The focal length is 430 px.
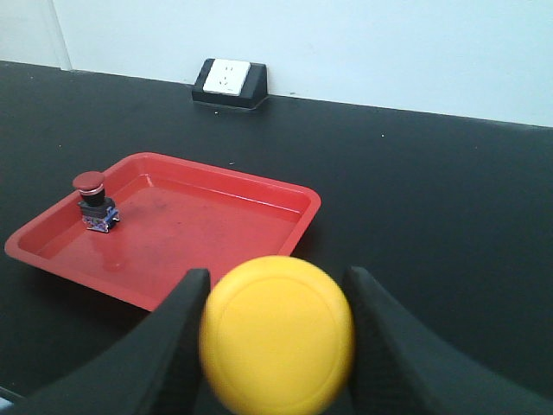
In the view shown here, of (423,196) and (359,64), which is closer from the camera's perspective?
(423,196)

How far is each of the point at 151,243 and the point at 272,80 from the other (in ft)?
1.76

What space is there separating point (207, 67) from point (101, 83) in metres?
0.30

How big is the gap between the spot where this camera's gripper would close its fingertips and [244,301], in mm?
23

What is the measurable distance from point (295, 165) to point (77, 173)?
36.1 centimetres

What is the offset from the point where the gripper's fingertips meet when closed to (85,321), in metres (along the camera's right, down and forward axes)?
(-0.203, 0.106, 0.338)

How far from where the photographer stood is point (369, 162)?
71.7cm

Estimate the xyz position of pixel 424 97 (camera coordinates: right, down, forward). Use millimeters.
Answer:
(297, -192, 855)

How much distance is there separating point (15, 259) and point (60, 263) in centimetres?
6.3

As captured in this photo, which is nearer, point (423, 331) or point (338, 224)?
point (423, 331)

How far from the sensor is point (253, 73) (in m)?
0.93

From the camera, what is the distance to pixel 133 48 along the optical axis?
1.05 metres

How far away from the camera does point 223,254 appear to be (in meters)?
0.53

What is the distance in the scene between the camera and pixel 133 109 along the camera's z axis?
0.93m

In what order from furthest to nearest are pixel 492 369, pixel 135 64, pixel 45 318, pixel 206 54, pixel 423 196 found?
pixel 135 64, pixel 206 54, pixel 423 196, pixel 45 318, pixel 492 369

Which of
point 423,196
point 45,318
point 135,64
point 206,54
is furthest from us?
point 135,64

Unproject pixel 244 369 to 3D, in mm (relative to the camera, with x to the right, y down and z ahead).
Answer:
(-5, 29, 71)

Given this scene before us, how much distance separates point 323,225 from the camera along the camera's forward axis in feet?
1.90

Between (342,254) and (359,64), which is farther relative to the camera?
(359,64)

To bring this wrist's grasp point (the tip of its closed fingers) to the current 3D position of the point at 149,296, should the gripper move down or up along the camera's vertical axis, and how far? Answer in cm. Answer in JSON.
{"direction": "down", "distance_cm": 7.7}

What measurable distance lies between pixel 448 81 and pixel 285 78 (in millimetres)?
333

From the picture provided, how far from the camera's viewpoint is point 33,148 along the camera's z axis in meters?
0.79

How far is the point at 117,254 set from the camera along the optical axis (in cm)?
53.7

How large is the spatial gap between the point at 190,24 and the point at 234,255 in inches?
25.13

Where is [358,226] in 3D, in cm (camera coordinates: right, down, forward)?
(11.1, 4.5, 57.5)

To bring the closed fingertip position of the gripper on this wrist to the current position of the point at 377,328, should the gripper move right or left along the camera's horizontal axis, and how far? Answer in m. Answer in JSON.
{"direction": "right", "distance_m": 0.021}

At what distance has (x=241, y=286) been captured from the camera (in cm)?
10.5
